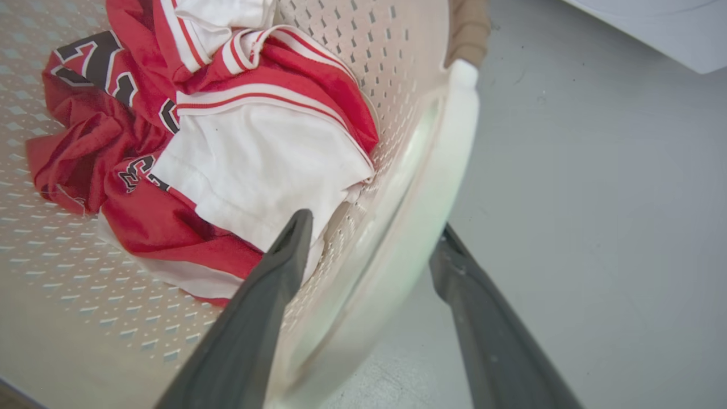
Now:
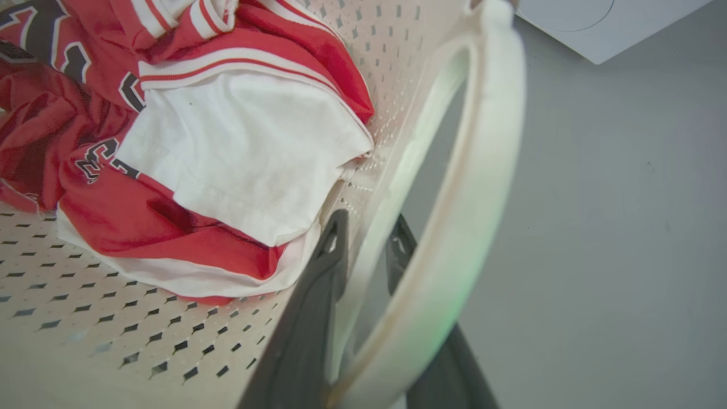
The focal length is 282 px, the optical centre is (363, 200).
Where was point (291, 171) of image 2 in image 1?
[298, 192]
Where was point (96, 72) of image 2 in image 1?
[141, 98]
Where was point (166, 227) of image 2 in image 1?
[187, 234]
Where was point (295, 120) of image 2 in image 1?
[304, 147]
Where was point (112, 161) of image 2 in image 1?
[148, 175]
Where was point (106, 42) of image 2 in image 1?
[151, 73]
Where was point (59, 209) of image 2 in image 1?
[101, 213]
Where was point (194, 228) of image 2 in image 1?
[212, 237]
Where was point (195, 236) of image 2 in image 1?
[211, 243]
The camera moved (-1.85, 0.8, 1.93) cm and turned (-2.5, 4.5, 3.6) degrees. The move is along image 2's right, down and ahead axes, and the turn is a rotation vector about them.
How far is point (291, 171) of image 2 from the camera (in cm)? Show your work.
In image 1: (298, 192)
Lens distortion: small
Corrected for the turn = (298, 192) rotated by (2.5, -4.5, -3.6) degrees = (273, 184)
Shift in x = 273 - 291 = -18 px
Pixels from centre = 273 - 363 = -90 px
Depth = (focal length * move right - pixels from centre * move ahead) / shift = (282 * (-1.85) - (-90) * 1.93) / (-18) = (-521.7 - (-173.7)) / (-18) = -348 / (-18) = 19.3 cm
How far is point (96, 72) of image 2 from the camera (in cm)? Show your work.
In image 1: (141, 98)
Lens distortion: too large to triangulate
Depth by eye: about 19.3 cm
